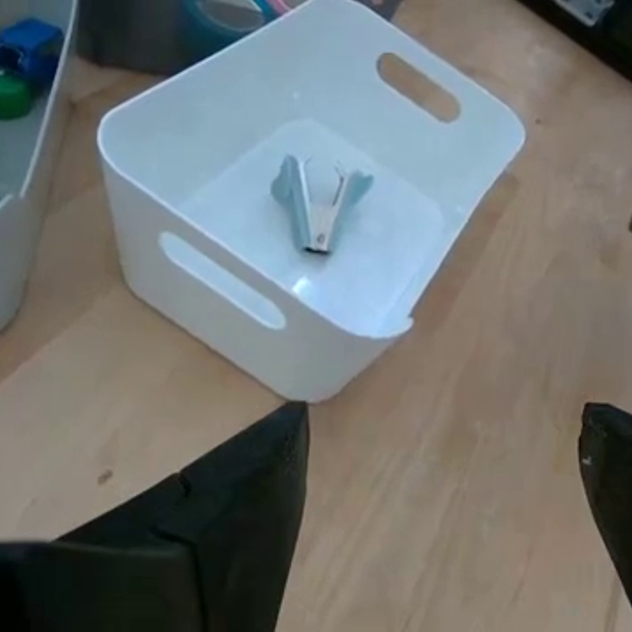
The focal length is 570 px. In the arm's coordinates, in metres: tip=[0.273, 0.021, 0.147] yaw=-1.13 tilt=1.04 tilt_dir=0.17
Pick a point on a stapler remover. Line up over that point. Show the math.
Stapler remover: at (320, 233)
Spot straight below the gripper: (255, 581)
Offset right in the picture ≈ 0.006 m
Offset up in the picture ≈ 0.167 m
Picture right, in the arm's axes = (cos(yaw), sin(yaw)) = (cos(-1.13), sin(-1.13)) = (0.427, -0.904)
Picture up, in the arm's axes = (-sin(yaw), cos(yaw)) = (0.904, 0.427)
Move = offset right × picture right + offset up × picture up = 0.006 × (0.427, -0.904) + 0.167 × (0.904, 0.427) = (0.154, 0.066) m
Goal = tip + move = (0.273, 0.021) + (0.154, 0.066) = (0.427, 0.087) m
Length of the move = √(0.154² + 0.066²) = 0.168 m
Lined up before moving (within 0.02 m)? 0.168 ≥ 0.02, so no
